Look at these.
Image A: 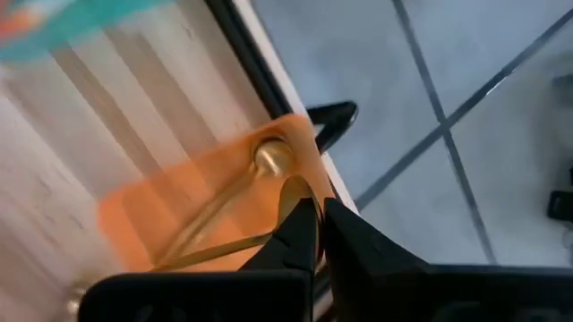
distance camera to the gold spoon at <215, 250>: 0.31 m
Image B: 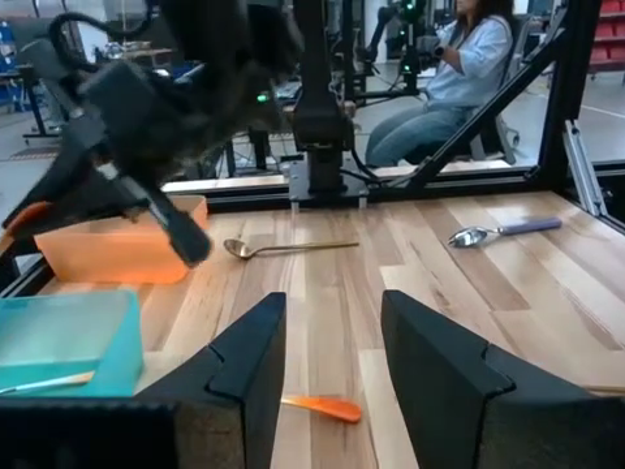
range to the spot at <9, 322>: 0.36 m
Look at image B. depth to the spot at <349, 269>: 0.50 m
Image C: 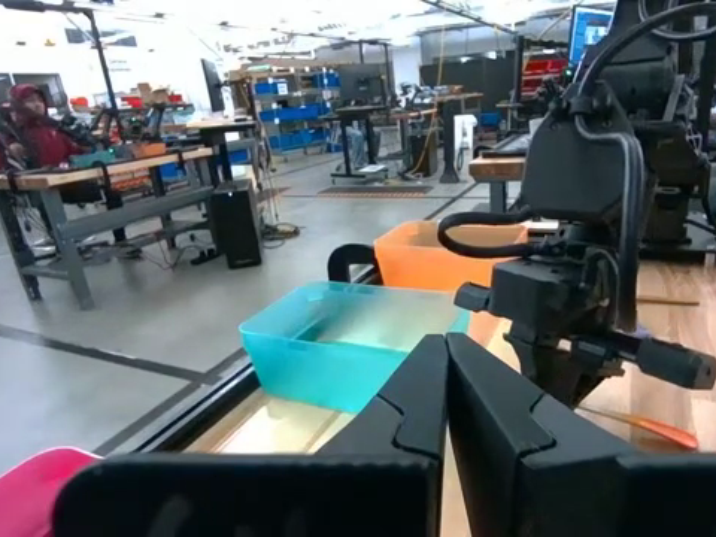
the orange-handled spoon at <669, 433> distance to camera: 0.32 m
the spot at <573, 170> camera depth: 0.25 m
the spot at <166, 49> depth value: 4.69 m
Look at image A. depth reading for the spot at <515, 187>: 2.32 m
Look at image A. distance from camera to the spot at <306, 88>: 1.40 m
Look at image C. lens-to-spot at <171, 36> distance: 4.71 m
